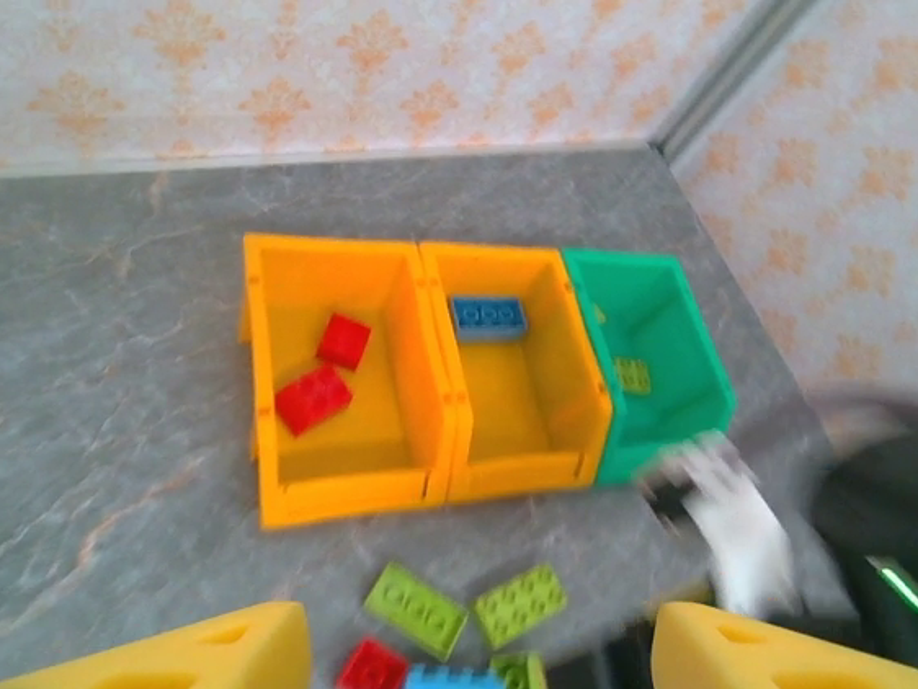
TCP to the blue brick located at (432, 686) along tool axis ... 19.7 cm
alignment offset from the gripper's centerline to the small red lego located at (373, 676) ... left by 6.4 cm and down by 24.9 cm
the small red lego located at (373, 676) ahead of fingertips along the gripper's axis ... 20.2 cm
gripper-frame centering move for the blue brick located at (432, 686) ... left by 2.8 cm and down by 25.1 cm
